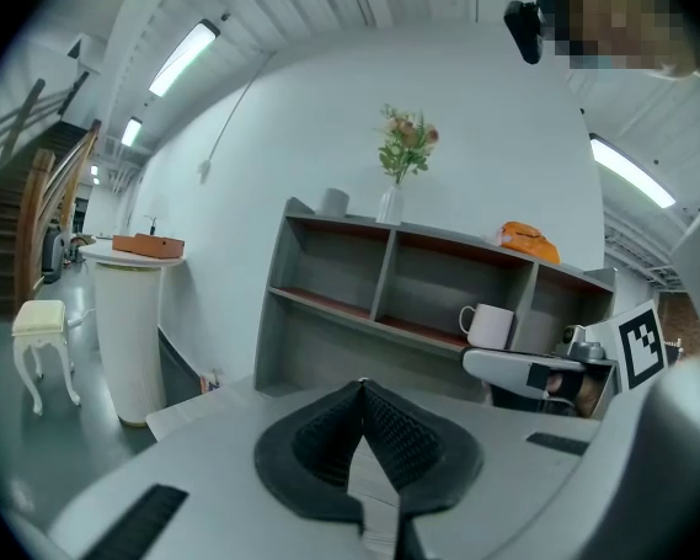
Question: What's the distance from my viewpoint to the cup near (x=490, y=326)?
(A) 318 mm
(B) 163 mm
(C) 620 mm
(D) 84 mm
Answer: A

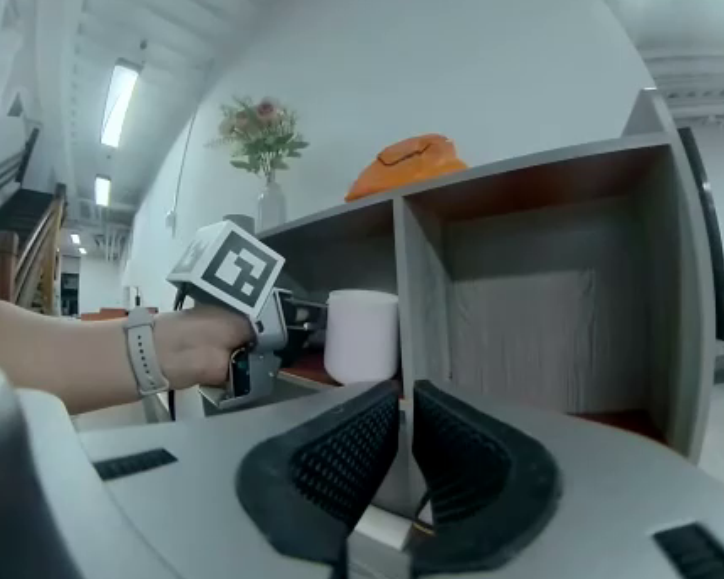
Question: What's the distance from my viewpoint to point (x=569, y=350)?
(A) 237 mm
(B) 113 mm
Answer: A

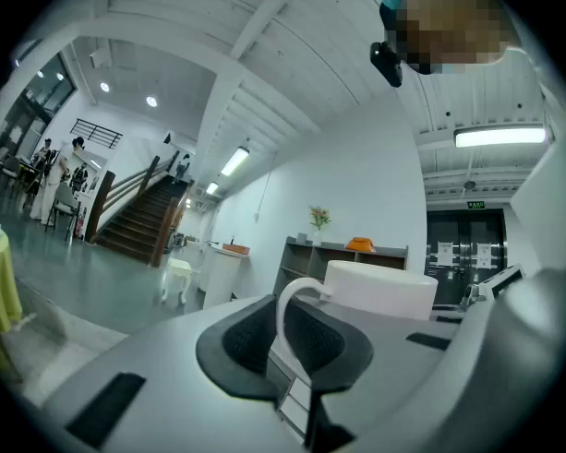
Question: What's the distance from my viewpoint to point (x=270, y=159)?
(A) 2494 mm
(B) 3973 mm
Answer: A

